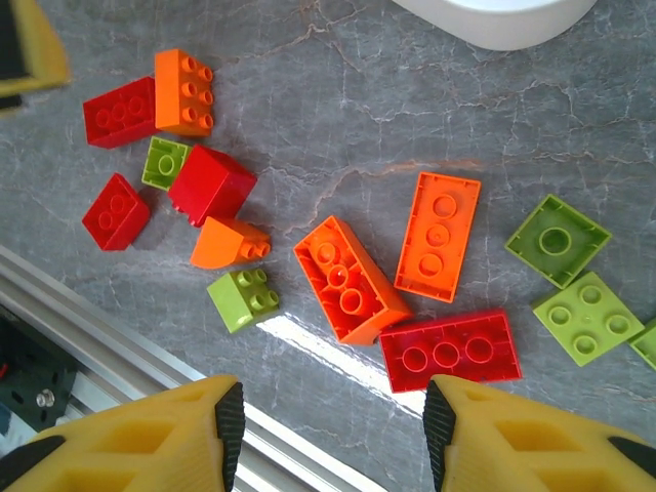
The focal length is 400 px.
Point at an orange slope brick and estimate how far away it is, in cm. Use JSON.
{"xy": [361, 302], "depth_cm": 20.2}
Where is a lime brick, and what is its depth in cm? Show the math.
Location: (584, 315)
Edges: (559, 341), (614, 294)
Apparent size = sqrt((614 - 559)**2 + (341 - 294)**2) = 72 px
Real size ~ 3.1 cm
Distance from the camera = focal length * real size / apparent size = 400 * 3.1 / 72 = 17.2 cm
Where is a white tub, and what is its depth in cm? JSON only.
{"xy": [493, 25], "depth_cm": 16.6}
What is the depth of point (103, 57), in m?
0.314
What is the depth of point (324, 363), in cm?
24.6
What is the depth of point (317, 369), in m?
0.247
